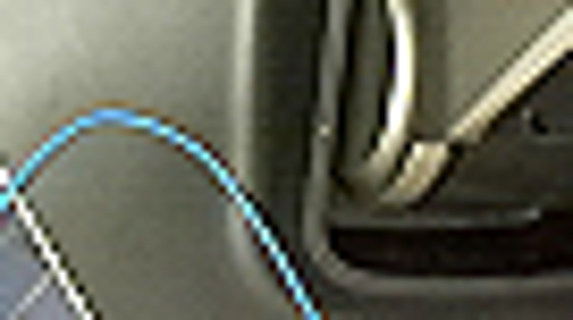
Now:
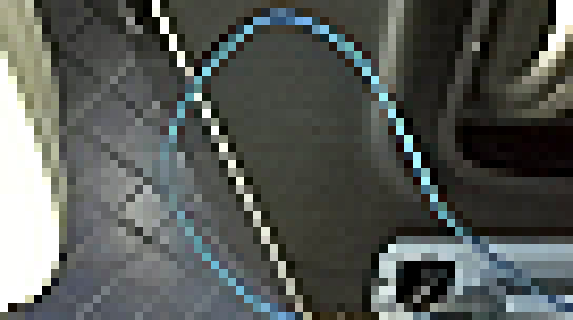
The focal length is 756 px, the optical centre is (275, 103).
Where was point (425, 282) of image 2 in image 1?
out of view
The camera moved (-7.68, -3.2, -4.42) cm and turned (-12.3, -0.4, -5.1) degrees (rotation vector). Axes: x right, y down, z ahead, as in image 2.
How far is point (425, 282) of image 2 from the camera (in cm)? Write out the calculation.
Match in image 1: out of view, so can't triangulate
Estimated depth ≈ 47.1 cm
